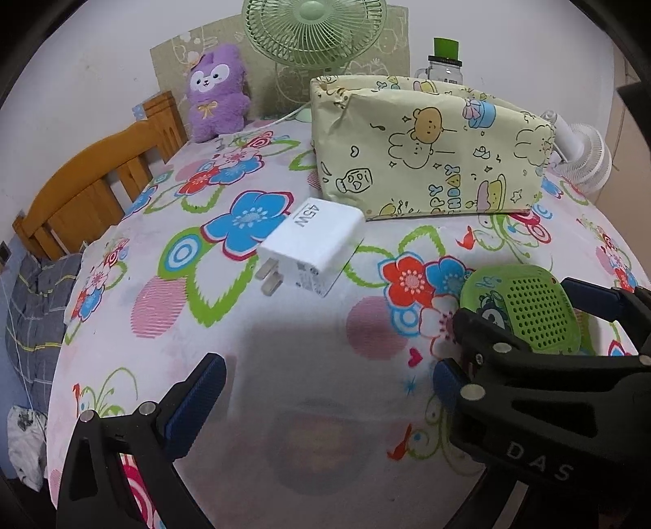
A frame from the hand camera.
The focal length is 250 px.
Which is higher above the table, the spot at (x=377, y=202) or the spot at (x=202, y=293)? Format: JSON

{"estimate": "spot at (x=377, y=202)"}

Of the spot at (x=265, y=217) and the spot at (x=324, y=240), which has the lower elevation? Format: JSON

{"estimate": "spot at (x=265, y=217)"}

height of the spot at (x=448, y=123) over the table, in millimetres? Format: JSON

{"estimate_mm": 83}

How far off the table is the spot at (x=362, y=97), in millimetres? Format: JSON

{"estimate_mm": 97}

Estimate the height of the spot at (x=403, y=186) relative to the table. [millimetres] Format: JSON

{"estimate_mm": 32}

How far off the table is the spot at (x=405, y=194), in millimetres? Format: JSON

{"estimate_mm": 26}

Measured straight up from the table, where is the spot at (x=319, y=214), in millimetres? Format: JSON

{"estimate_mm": 26}

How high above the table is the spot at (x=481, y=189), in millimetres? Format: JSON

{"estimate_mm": 30}

